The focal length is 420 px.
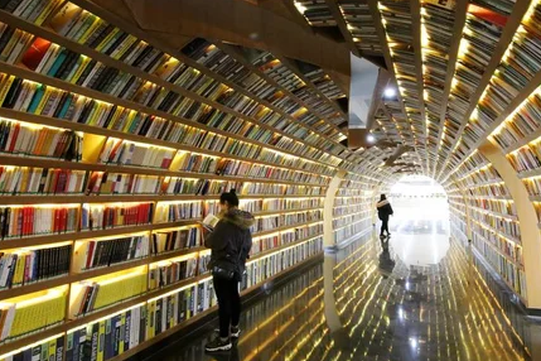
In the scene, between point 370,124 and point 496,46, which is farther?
point 370,124

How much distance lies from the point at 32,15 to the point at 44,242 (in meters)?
1.55

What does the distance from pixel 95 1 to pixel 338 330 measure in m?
4.16

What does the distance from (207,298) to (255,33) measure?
10.8 ft

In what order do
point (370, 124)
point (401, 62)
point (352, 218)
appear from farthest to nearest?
point (352, 218) → point (370, 124) → point (401, 62)

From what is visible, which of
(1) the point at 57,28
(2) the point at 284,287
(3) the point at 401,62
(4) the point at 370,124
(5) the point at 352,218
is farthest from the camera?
(5) the point at 352,218

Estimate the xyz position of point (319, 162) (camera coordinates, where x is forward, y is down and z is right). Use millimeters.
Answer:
(9350, -418, 1126)

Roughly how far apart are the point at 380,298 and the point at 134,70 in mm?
4982

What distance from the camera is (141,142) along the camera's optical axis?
13.1 feet

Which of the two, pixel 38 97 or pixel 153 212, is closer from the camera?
pixel 38 97

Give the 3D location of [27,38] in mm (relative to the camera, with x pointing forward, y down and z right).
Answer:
(2637, -869, -1472)

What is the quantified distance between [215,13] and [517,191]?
4.85 metres

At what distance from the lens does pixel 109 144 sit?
143 inches

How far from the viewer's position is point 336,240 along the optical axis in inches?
491

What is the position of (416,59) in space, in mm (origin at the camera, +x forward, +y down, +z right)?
(3610, -1090, 1326)

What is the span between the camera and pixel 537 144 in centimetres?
379

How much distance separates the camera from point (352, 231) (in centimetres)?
1517

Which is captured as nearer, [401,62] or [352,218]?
[401,62]

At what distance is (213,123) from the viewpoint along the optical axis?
4.76 metres

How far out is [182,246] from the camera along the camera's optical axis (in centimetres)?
479

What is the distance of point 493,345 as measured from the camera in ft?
14.3

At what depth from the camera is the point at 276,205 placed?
7.88 meters

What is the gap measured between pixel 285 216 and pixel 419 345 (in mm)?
4422
